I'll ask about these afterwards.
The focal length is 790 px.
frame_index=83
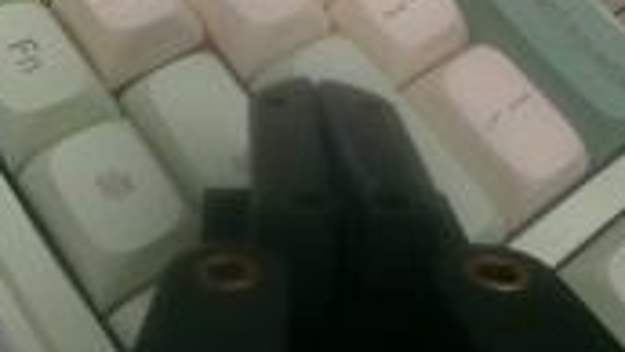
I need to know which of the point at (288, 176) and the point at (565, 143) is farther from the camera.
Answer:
The point at (565, 143) is further.
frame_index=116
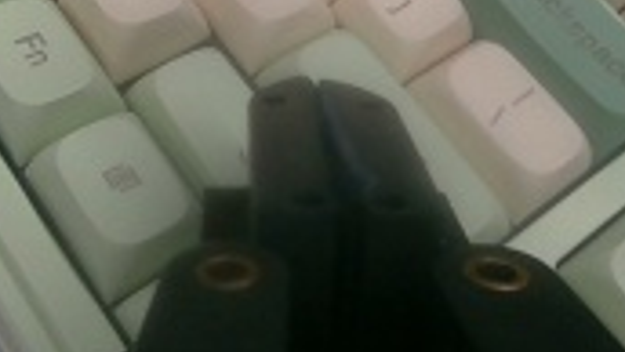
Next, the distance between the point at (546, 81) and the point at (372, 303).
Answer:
My estimate is 6.5 cm.
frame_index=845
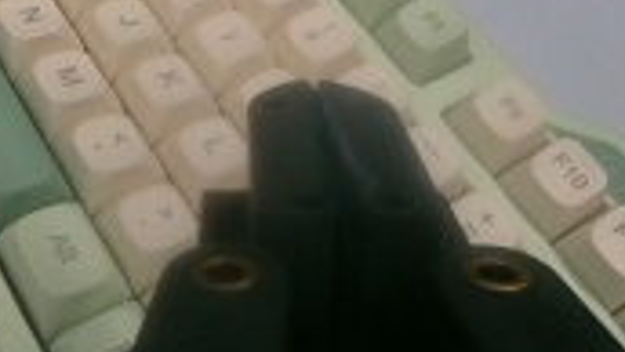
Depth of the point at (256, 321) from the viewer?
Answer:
Estimated at 6.8 cm.
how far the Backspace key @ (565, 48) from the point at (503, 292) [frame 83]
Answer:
Estimated: 6.9 cm.
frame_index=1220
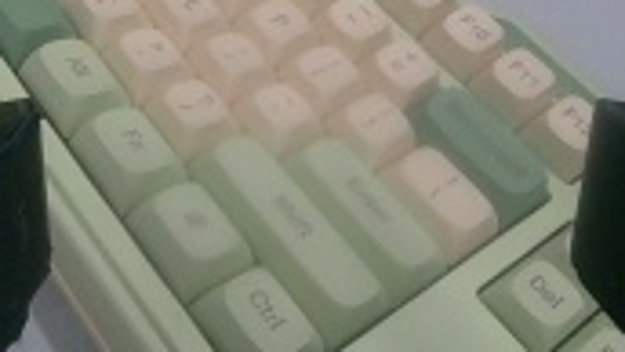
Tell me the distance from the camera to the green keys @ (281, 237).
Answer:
About 16.5 cm from the camera.
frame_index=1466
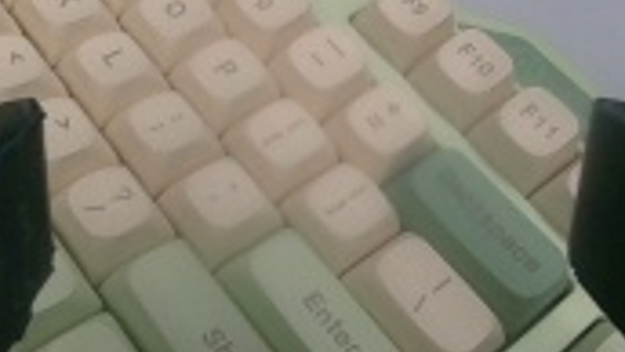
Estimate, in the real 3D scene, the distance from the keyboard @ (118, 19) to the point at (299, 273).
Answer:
Straight line: 7.2 cm.
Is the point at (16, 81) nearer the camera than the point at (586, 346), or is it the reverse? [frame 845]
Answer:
The point at (586, 346) is nearer the lens.
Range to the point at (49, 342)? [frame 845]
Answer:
13.9 cm, roughly.
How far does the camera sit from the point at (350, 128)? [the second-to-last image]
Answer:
I'd estimate 19.1 cm.
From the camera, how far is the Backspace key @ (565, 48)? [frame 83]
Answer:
Roughly 12.8 cm from the viewpoint.
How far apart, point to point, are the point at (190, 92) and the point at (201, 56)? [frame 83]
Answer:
About 0.8 cm, straight-line.
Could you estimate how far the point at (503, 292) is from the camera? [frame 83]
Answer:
It's 7.1 cm away.
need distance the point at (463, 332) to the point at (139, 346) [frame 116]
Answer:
About 2.6 cm apart.
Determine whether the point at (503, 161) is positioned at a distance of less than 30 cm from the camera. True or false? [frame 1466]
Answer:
True.
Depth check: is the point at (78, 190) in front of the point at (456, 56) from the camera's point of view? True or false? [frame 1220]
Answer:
True.
